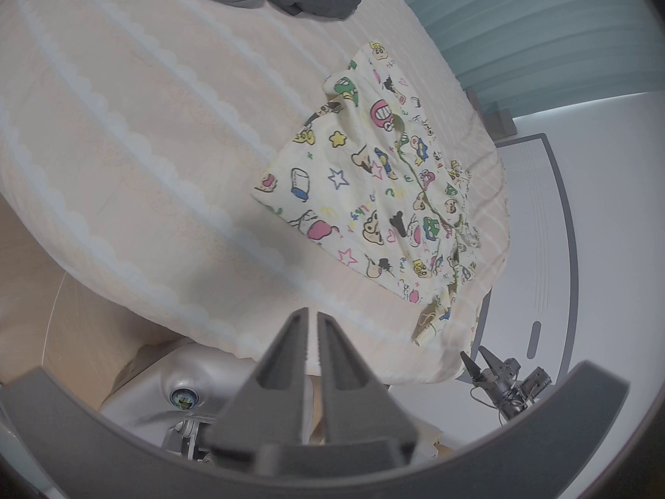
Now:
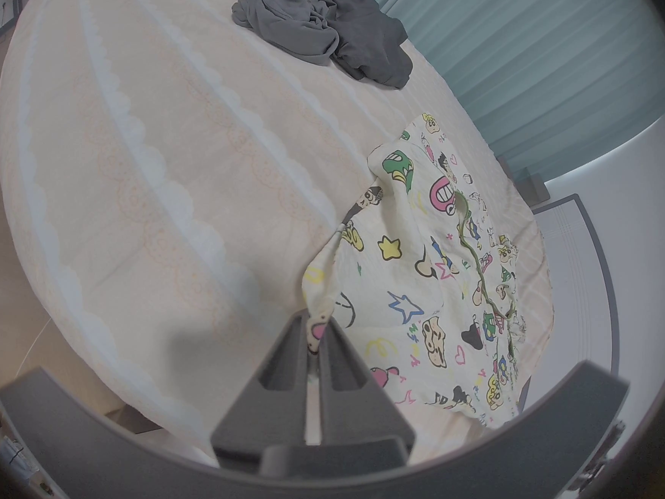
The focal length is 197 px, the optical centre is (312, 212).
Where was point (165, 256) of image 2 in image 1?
[138, 185]
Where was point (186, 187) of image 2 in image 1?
[144, 135]
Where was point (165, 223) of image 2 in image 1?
[134, 163]
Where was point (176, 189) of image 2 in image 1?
[137, 138]
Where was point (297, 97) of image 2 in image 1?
[226, 44]
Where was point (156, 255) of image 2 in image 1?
[132, 185]
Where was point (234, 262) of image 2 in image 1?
[185, 181]
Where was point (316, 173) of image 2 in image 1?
[244, 108]
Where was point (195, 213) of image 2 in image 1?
[153, 152]
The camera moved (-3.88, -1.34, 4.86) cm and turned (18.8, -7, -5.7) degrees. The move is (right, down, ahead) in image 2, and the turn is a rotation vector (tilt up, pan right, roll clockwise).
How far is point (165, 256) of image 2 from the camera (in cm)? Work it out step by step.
In image 1: (138, 185)
Lens distortion: too large to triangulate
Depth ~ 8.6 cm
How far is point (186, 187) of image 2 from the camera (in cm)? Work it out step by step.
In image 1: (144, 135)
Lens distortion: too large to triangulate
Depth ~ 10.2 cm
